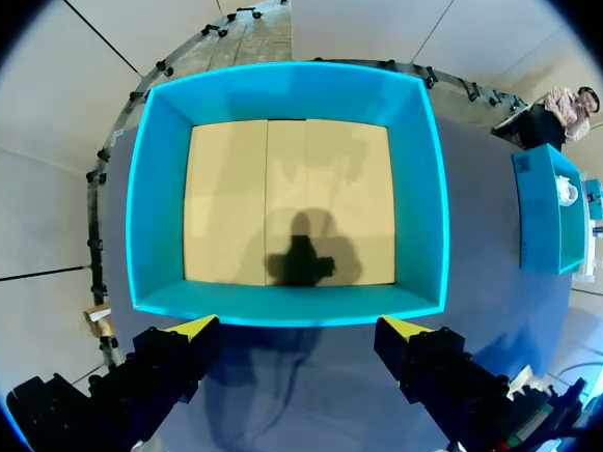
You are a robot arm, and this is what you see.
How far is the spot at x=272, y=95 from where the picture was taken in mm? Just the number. 279
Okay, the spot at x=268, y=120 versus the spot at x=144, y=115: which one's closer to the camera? spot at x=144, y=115
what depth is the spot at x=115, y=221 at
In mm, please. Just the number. 342
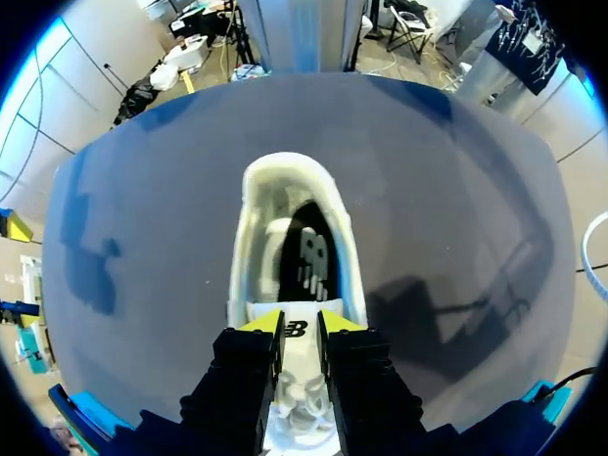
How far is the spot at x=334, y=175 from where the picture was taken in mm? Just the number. 219
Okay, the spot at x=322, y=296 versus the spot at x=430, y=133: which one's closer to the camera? spot at x=322, y=296
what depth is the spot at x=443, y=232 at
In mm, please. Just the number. 201
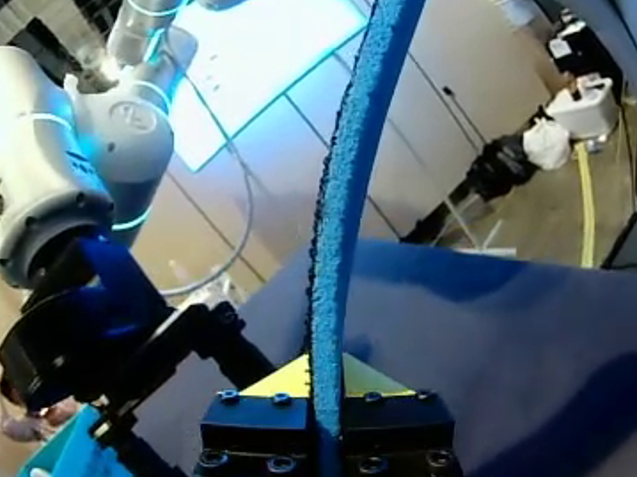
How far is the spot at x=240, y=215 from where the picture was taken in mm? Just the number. 2155
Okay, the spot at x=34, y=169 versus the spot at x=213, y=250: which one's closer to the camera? spot at x=34, y=169
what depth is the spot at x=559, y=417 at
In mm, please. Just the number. 198
